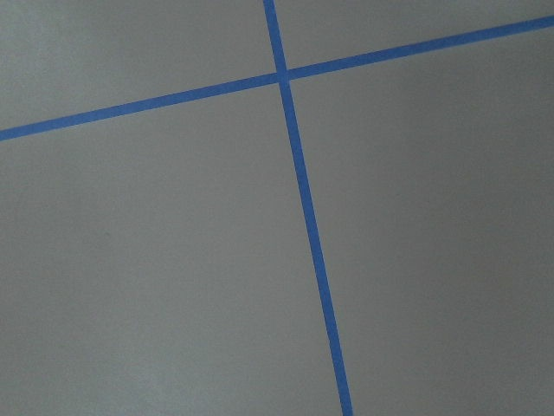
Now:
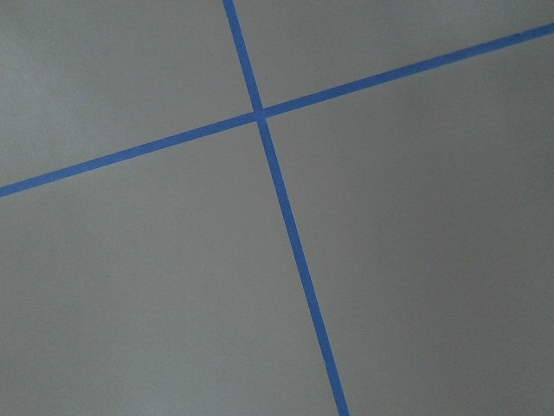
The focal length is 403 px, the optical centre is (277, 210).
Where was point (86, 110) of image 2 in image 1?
[97, 55]
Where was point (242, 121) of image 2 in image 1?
[264, 82]
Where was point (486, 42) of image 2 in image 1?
[529, 20]
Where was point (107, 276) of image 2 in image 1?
[108, 235]
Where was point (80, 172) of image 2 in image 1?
[86, 121]
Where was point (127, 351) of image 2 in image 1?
[124, 314]
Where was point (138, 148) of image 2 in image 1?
[149, 101]
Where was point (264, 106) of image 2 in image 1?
[288, 67]
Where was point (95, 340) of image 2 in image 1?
[91, 299]
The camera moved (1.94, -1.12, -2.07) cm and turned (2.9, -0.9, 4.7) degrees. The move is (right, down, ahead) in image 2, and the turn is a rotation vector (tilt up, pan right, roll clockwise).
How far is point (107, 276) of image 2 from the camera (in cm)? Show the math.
Match in image 1: (108, 235)
Lens distortion: small
Without the rotation = (108, 235) rotated by (-2.9, 0.9, -4.7) degrees = (118, 269)
Disparity in x = 118 - 107 = 11 px
Pixels from centre = 118 - 277 = -159 px
Depth = (focal length × move right - pixels from centre × move ahead) / disparity = (403 × 1.94 - (-159) × (-2.07)) / 11 = (781.82 - 329.13) / 11 = 452.69 / 11 = 41.2 cm
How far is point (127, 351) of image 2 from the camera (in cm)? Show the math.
Match in image 1: (124, 314)
Lens distortion: small
Without the rotation = (124, 314) rotated by (-2.9, 0.9, -4.7) degrees = (139, 348)
Disparity in x = 139 - 127 = 12 px
Pixels from centre = 139 - 277 = -138 px
Depth = (focal length × move right - pixels from centre × move ahead) / disparity = (403 × 1.94 - (-138) × (-2.07)) / 12 = (781.82 - 285.66) / 12 = 496.16 / 12 = 41.3 cm
